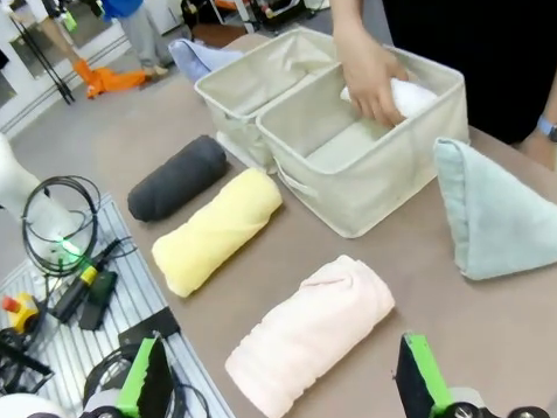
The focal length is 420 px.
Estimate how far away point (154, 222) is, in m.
0.794
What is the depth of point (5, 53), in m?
3.297
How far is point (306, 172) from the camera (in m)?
0.576
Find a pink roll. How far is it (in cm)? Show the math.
Location: (311, 334)
Opposite edges: (244, 394), (373, 271)
Size in the image = sqrt((373 - 244)^2 + (394 - 271)^2) = 178 px
Real size ≈ 21.4 cm
Distance = focal length * real size / size in the image = 420 * 21.4 / 178 = 50.5 cm
